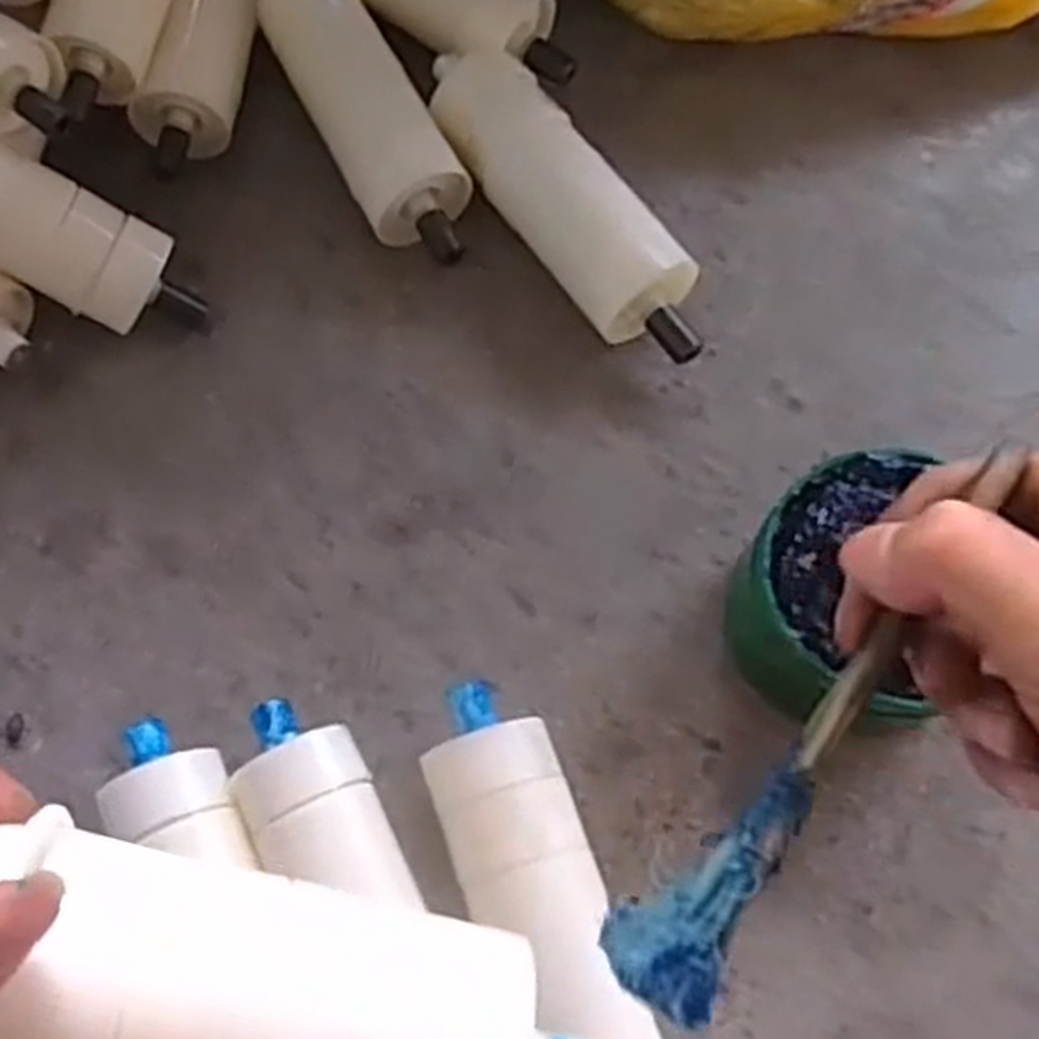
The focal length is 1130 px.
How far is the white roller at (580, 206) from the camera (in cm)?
63.3
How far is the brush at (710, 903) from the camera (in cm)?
26.1
